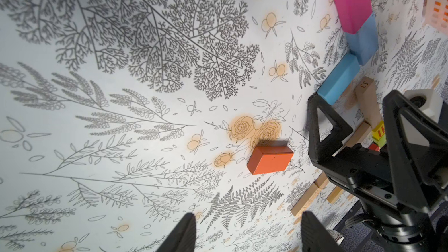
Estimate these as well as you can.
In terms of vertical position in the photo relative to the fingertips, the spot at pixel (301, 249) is further down.
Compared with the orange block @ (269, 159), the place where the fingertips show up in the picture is lower.
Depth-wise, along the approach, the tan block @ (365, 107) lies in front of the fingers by 23cm.
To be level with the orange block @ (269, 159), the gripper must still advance 12cm.
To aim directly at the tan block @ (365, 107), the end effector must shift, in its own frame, down.
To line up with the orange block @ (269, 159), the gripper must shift right.
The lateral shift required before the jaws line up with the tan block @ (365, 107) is 20cm to the right.
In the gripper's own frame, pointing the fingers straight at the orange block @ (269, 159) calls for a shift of 3cm to the right and 6cm down.
